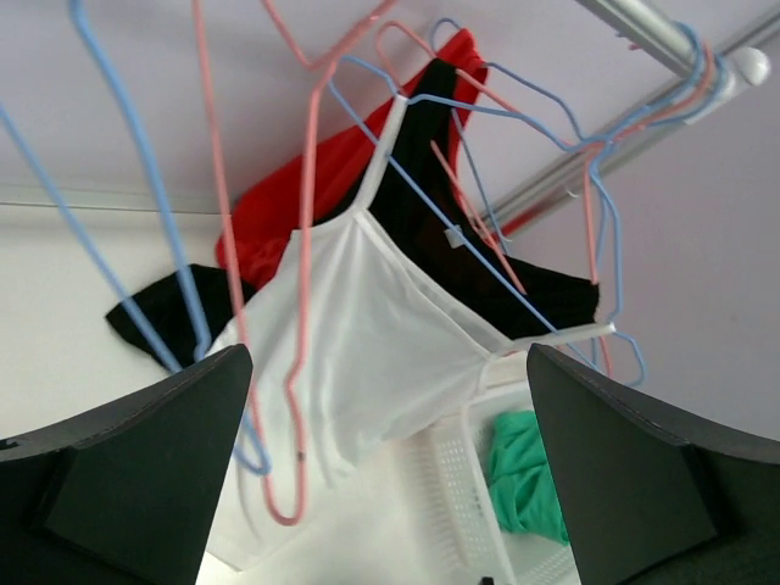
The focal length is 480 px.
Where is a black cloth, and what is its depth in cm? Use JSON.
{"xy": [161, 301], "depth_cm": 50.9}
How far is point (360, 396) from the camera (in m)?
0.548
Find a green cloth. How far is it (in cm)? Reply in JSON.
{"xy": [524, 496], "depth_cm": 67.9}
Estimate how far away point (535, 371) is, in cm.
14.5
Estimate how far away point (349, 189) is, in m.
0.528
